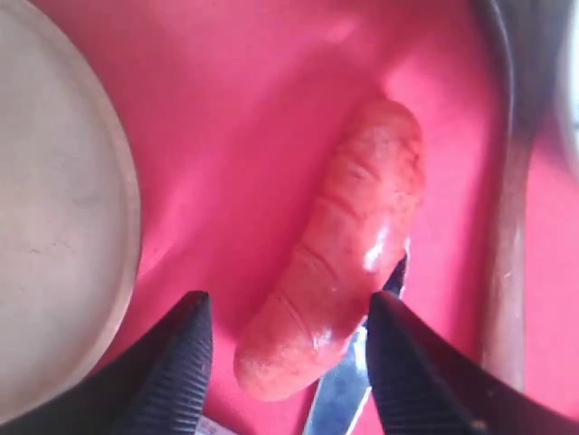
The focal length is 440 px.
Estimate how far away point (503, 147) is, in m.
0.135
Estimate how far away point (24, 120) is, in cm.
14.0
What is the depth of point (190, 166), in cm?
14.4
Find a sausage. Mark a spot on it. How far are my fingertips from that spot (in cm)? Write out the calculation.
Where the fingertips would meet: at (293, 325), depth ≈ 12.0 cm
Sausage: at (345, 254), depth ≈ 11.9 cm
Ahead = object depth - fingertip depth = 11.9 - 12.0 = -0.1 cm
Right of the fingertips ≈ 1.4 cm
Down from the fingertips ≈ -1.9 cm
Straight-line distance = √(ahead² + right² + down²) = √((-0.1)² + 1.4² + (-1.9)²) = 2.4 cm
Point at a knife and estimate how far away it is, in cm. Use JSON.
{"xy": [337, 404], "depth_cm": 14.9}
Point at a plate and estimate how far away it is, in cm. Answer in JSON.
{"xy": [54, 227], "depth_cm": 14.4}
